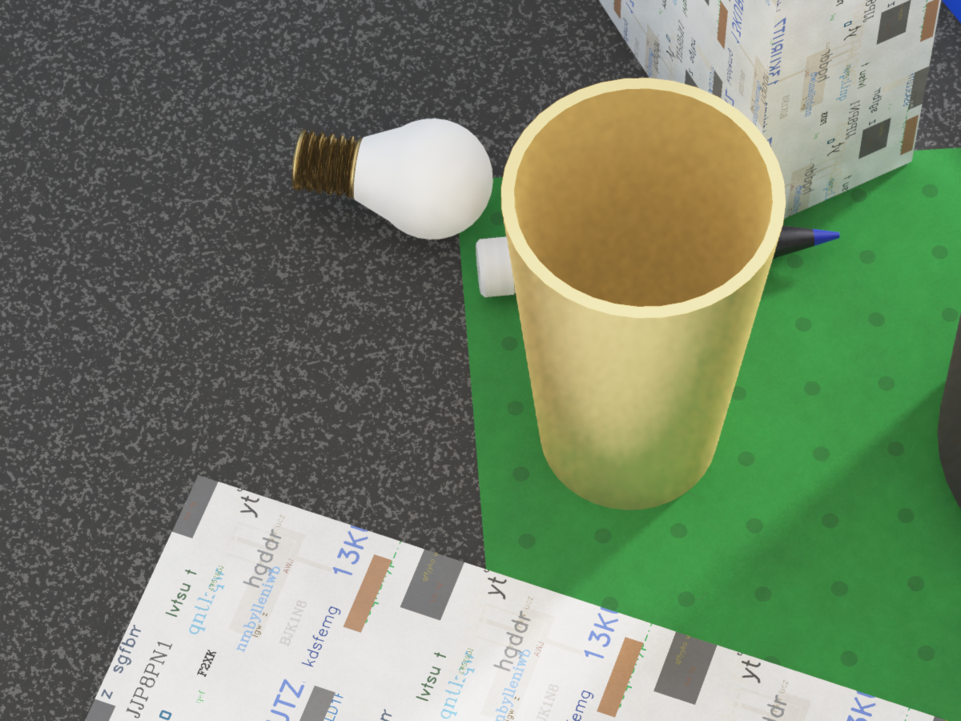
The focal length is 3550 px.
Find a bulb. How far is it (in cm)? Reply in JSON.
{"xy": [403, 175], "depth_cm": 93.2}
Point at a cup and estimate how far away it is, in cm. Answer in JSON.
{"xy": [638, 237], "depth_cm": 89.0}
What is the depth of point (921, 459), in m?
0.921
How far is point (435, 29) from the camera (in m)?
0.990
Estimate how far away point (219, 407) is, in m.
0.931
